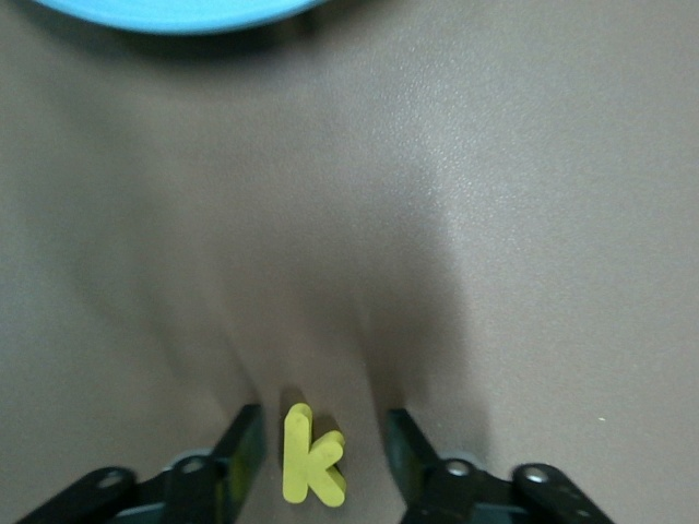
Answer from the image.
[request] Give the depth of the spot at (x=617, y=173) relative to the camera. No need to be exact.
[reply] 14 cm
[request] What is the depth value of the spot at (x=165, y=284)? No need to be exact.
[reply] 15 cm
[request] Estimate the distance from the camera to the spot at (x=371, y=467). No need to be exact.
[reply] 15 cm
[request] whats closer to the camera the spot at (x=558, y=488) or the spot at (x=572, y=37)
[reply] the spot at (x=558, y=488)
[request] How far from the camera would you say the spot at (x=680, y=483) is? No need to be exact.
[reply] 15 cm
